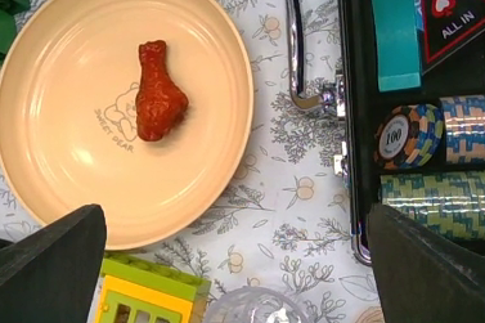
Would a sideways shift to the camera's left take the gripper away from or toward the red-edged black triangle located at column 454, row 12? Return JSON.
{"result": "away from"}
To move the red-edged black triangle located at column 454, row 12 toward the middle of the image, do I slide it right or left? Return JSON.
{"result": "left"}
